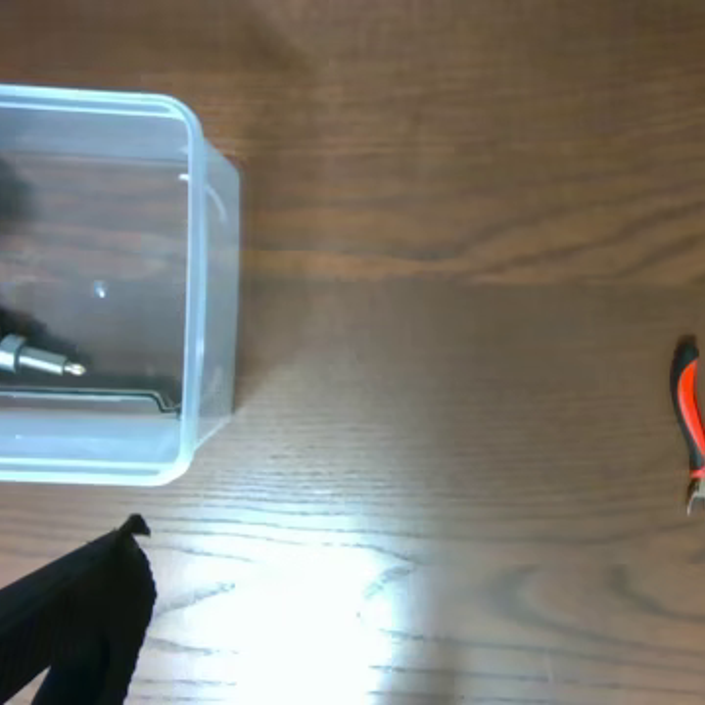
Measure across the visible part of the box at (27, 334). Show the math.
Actual span ≈ 18.6 cm
Edges: (22, 481), (36, 89)
Span in pixels = √((36 - 22)² + (481 - 89)²) = 392 px
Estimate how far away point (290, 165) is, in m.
0.393
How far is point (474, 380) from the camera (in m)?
0.402
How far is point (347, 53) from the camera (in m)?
0.389
